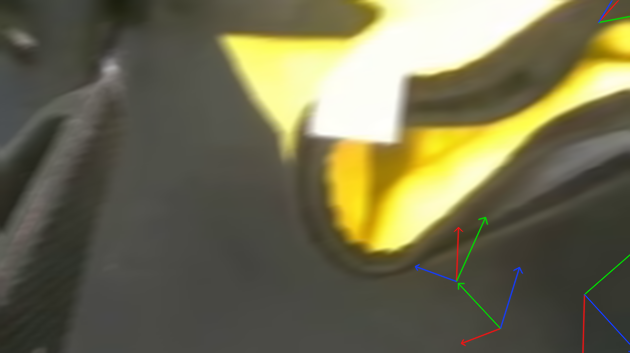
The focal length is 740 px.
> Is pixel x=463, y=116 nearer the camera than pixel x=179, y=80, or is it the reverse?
pixel x=463, y=116
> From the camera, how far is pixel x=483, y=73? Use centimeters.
20.8 centimeters
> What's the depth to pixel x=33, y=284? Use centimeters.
9.4 centimeters
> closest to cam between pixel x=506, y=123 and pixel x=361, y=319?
pixel x=506, y=123
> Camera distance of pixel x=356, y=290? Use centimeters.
41.5 centimeters
